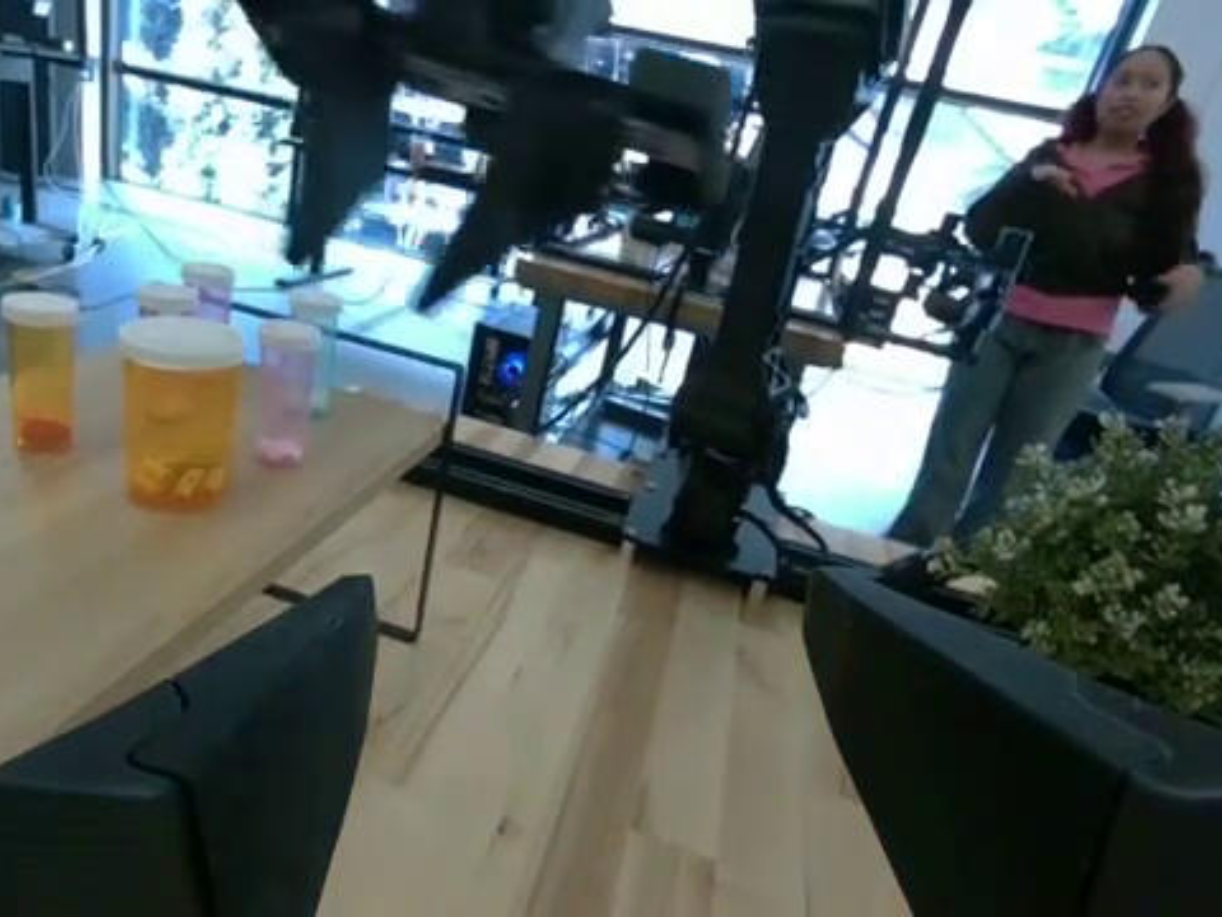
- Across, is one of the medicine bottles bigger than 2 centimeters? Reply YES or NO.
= YES
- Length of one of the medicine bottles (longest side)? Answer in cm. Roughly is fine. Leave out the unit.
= 8
